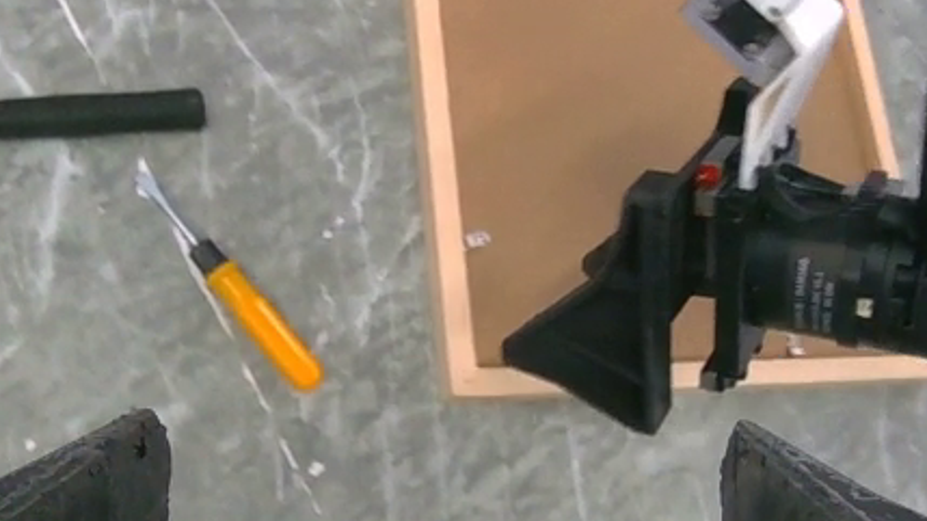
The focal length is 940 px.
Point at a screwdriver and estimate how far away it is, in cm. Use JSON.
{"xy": [264, 325], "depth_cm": 44.7}
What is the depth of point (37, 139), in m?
0.445
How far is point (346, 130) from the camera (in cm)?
50.7
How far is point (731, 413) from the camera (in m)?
0.550
